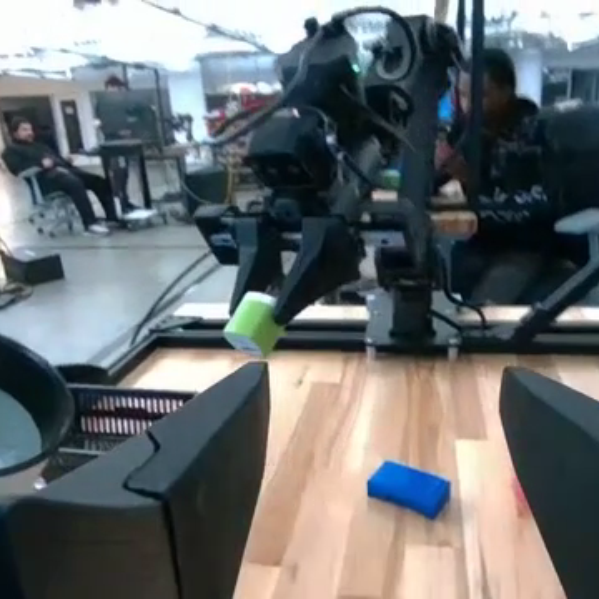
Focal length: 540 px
Input: My fingers vs the green-and-white plug block at [250, 331]: how far apart, left to right?
Options: right by 3 in | left by 3 in
Output: left by 3 in
Input: would 6.3 in of forward travel leave the gripper short of the green-and-white plug block at [250, 331]
Options: Yes | No
Output: Yes
